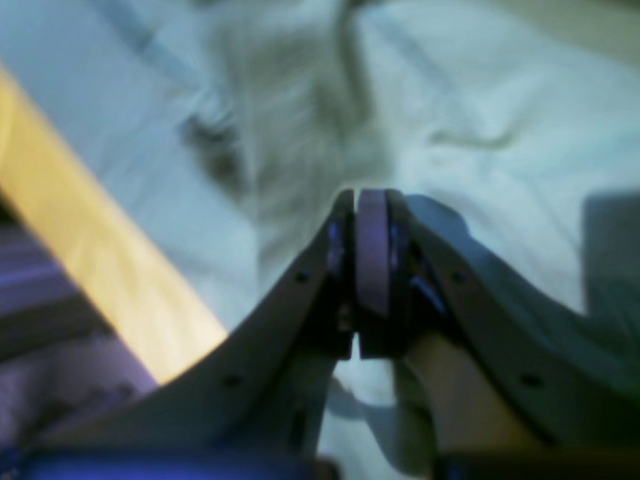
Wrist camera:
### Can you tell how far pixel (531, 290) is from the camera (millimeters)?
117 millimeters

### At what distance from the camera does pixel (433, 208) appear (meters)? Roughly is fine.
0.13 meters

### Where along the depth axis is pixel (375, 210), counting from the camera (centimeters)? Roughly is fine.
9 centimeters

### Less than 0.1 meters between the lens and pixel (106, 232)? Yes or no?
no

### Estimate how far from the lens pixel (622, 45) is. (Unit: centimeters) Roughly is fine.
9 centimeters

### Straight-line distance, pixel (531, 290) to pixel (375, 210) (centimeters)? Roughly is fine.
6 centimeters

